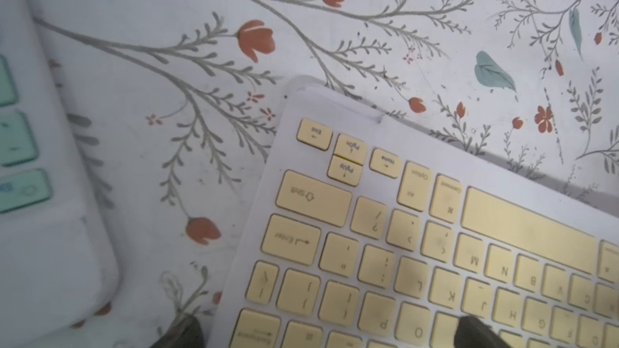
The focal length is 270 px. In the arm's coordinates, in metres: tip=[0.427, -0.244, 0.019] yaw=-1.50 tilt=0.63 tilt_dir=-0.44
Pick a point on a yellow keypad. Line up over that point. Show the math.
Yellow keypad: at (370, 212)
Spot straight below the gripper: (338, 328)
Gap right in the picture ~ 0.014 m
Gap up in the picture ~ 0.038 m
Picture right, in the arm's axes = (cos(yaw), sin(yaw)) = (cos(-1.50), sin(-1.50)) = (0.071, -0.997)
Picture up, in the arm's axes = (-sin(yaw), cos(yaw)) = (0.997, 0.071)
Move = gap right * picture right + gap up * picture up = 0.014 * (0.071, -0.997) + 0.038 * (0.997, 0.071) = (0.039, -0.011) m
Target = tip + move = (0.427, -0.244) + (0.039, -0.011) = (0.466, -0.255) m
Distance to move = sqrt(0.039**2 + (-0.011)**2) = 0.041 m
Lined up already (within 0.02 m)? 0.041 >= 0.02, so no
